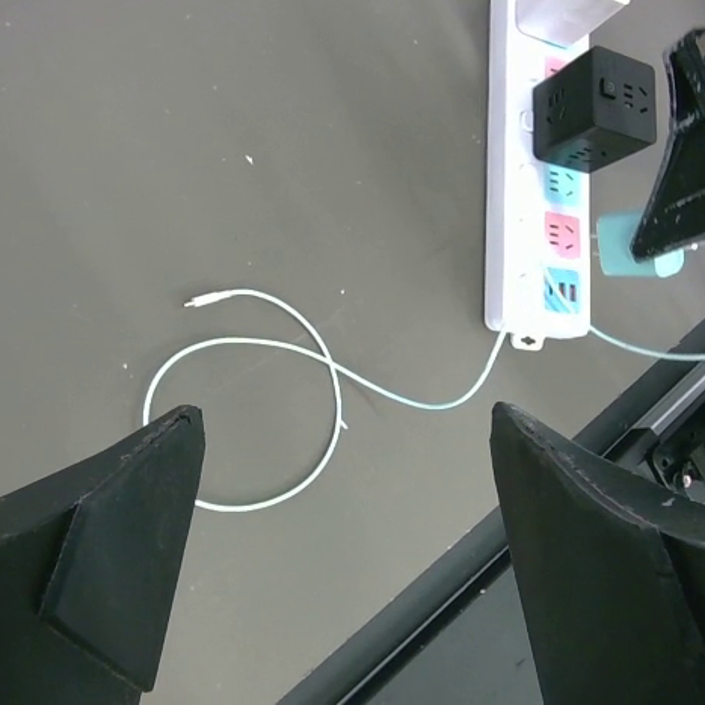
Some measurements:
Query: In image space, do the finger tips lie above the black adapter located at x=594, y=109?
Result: no
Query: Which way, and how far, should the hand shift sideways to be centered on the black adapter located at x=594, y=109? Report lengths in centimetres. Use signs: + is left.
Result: -16.2
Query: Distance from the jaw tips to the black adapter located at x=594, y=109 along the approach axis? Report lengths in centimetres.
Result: 28.5
